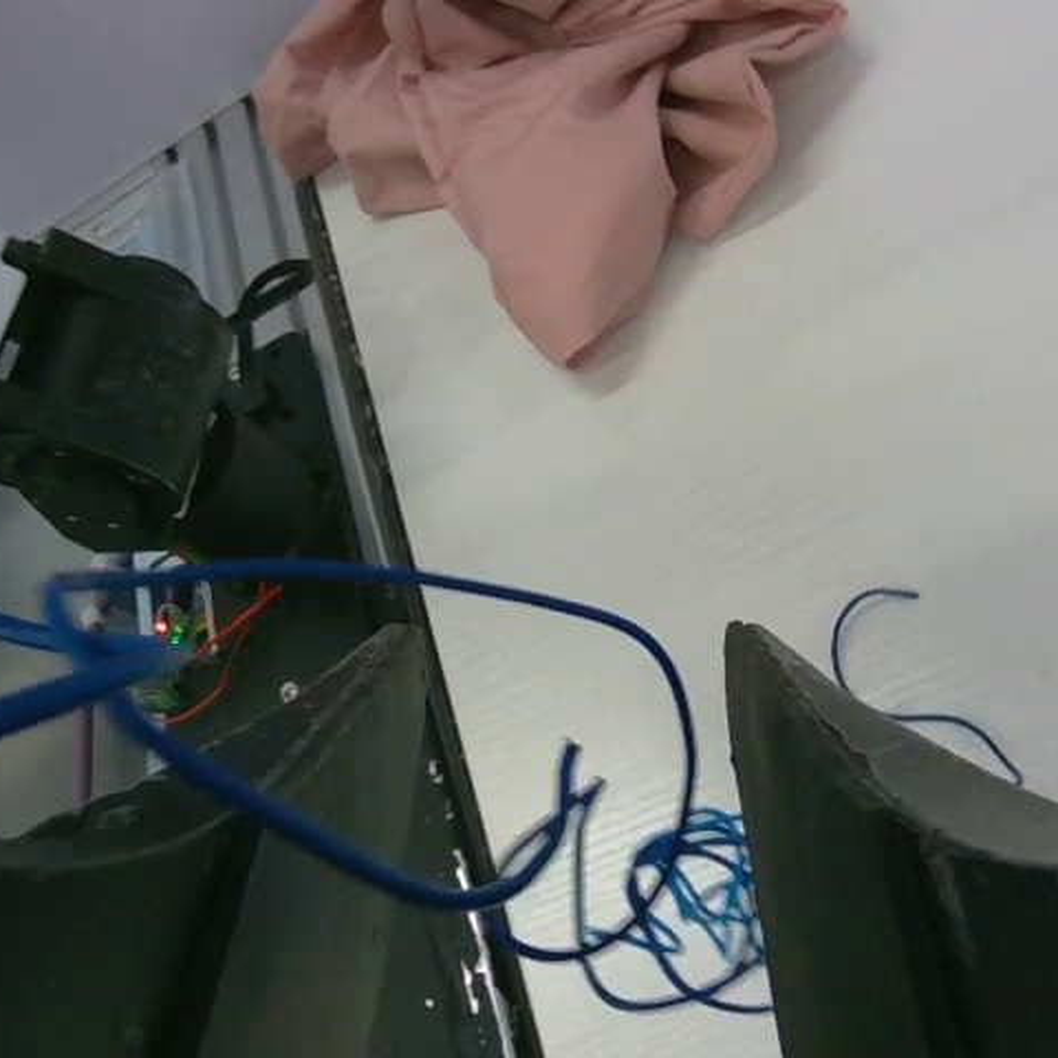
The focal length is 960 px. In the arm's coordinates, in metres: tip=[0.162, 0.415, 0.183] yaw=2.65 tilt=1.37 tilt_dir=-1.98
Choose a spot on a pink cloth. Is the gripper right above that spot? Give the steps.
Pink cloth: pixel (554, 115)
Spot straight below the gripper: (779, 823)
Offset right in the picture ≈ -0.050 m
Offset up in the picture ≈ 0.259 m
Picture right, in the arm's axes = (cos(yaw), sin(yaw)) = (cos(2.65), sin(2.65)) = (-0.882, 0.472)
Picture up, in the arm's axes = (-sin(yaw), cos(yaw)) = (-0.472, -0.882)
Move = offset right × picture right + offset up × picture up = -0.050 × (-0.882, 0.472) + 0.259 × (-0.472, -0.882) = (-0.078, -0.252) m
New position = tip + move = (0.162, 0.415) + (-0.078, -0.252) = (0.084, 0.163) m
Length of the move = √((-0.078)² + (-0.252)²) = 0.264 m
Lined up (within 0.02 m)? 0.264 ≥ 0.02, so no
